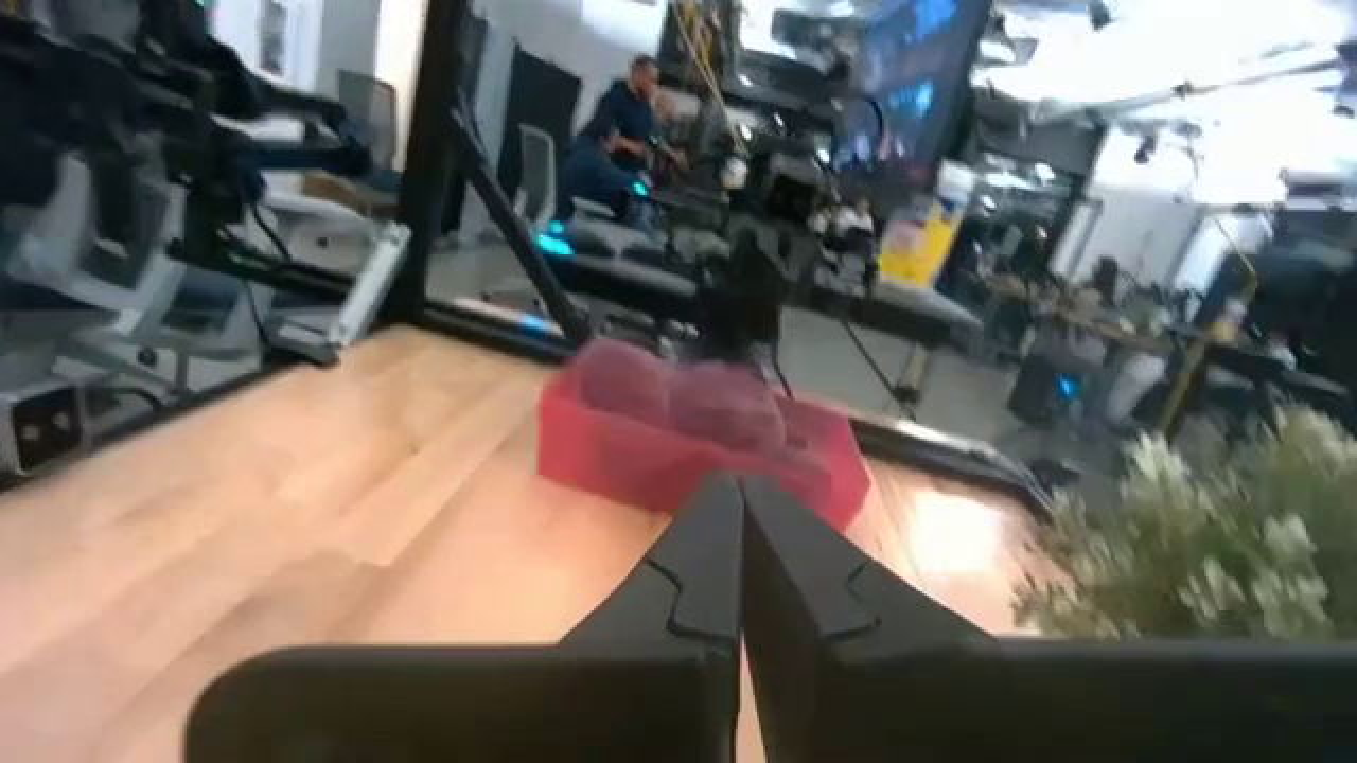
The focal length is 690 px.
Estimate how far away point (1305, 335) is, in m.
4.198
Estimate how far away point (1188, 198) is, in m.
4.481
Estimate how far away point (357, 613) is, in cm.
34.2
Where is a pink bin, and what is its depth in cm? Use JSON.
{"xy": [615, 456], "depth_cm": 51.1}
